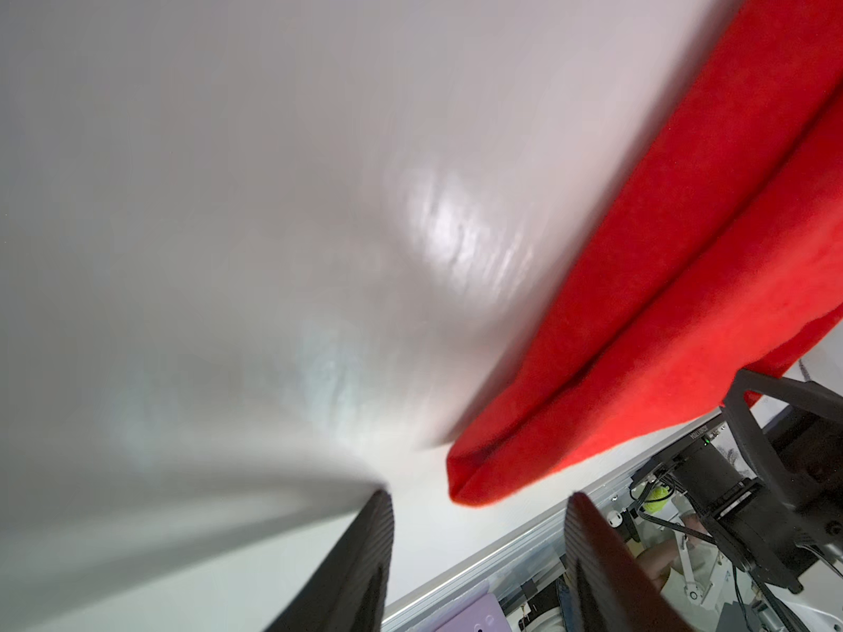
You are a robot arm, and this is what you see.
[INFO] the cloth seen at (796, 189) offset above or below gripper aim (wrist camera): up by 7.9 cm
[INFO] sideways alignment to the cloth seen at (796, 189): right by 5.4 cm
